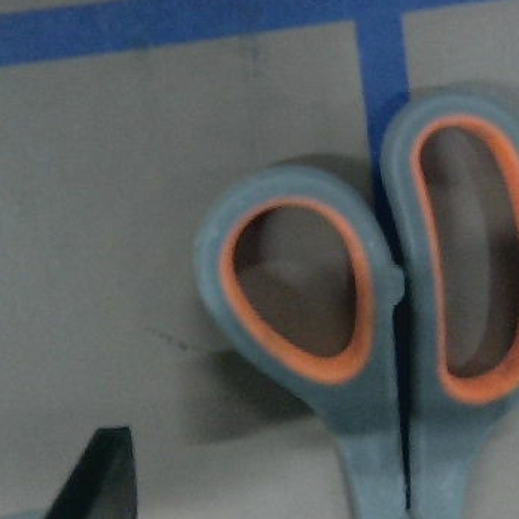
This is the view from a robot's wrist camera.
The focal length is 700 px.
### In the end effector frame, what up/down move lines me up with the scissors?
0.6cm down.

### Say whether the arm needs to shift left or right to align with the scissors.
Right.

